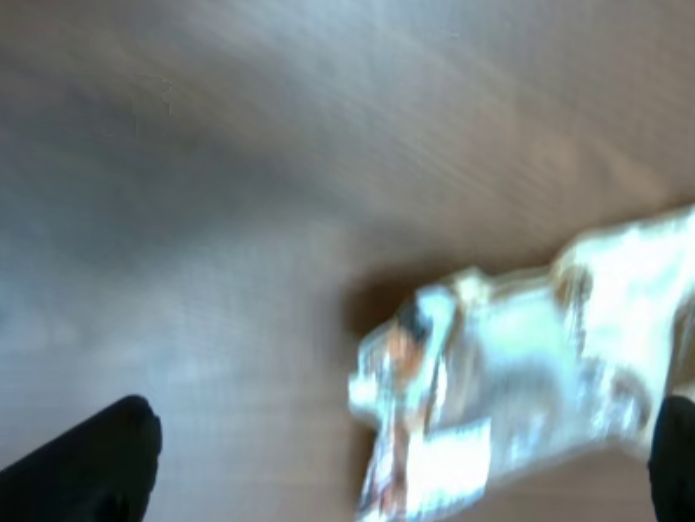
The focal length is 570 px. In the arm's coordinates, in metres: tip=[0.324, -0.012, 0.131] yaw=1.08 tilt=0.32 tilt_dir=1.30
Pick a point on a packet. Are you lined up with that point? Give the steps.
Packet: pixel (521, 367)
Where the gripper would land: (281, 181)
Offset right in the picture ≈ 0.105 m
Offset up in the picture ≈ -0.096 m
Picture right, in the arm's axes = (cos(yaw), sin(yaw)) = (cos(1.08), sin(1.08)) = (0.471, 0.882)
Picture up, in the arm's axes = (-sin(yaw), cos(yaw)) = (-0.882, 0.471)
Move = offset right × picture right + offset up × picture up = 0.105 × (0.471, 0.882) + (-0.096) × (-0.882, 0.471) = (0.134, 0.047) m
Goal = tip + move = (0.324, -0.012) + (0.134, 0.047) = (0.458, 0.035) m
Distance to move = √(0.134² + 0.047²) = 0.142 m
Lined up (within 0.02 m)? 0.142 ≥ 0.02, so no
